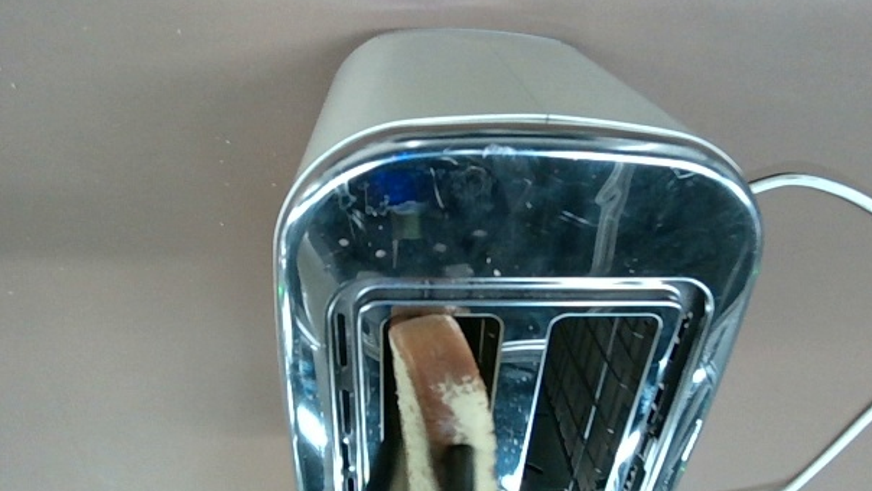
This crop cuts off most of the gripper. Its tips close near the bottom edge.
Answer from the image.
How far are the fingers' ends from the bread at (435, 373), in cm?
3.2cm.

